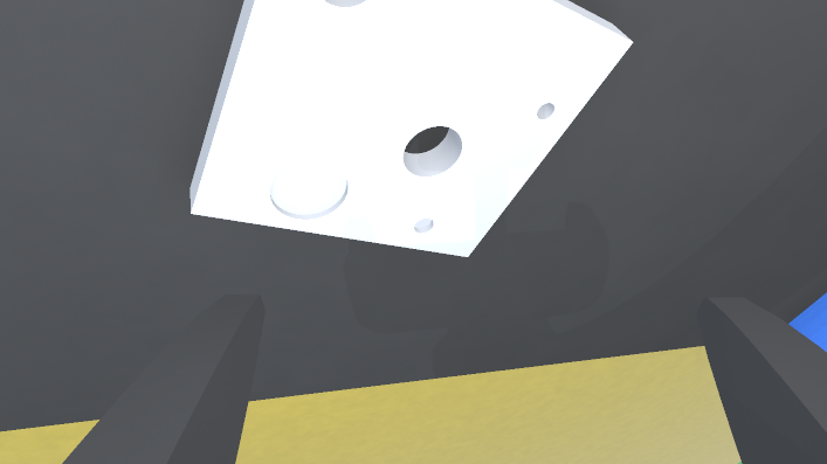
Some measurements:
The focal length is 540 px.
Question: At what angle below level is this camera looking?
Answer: 41 degrees

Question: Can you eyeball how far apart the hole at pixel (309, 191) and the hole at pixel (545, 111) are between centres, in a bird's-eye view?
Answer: 11 centimetres

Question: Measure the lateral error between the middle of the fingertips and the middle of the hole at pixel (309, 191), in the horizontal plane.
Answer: 7 centimetres

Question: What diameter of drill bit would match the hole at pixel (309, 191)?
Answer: 3 centimetres

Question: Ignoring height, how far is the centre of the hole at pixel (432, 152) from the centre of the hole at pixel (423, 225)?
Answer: 5 centimetres

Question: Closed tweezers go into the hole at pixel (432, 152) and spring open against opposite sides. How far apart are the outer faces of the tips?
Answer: 3 centimetres

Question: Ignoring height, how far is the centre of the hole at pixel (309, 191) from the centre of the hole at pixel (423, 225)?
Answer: 7 centimetres

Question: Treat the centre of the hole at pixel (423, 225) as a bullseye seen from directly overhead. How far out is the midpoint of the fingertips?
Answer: 11 centimetres

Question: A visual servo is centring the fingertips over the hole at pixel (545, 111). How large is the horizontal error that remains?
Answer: 9 centimetres

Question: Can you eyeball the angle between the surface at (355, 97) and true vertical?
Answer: 90 degrees

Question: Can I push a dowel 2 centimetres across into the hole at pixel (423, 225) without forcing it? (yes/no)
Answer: No

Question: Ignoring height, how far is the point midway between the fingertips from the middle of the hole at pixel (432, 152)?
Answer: 6 centimetres

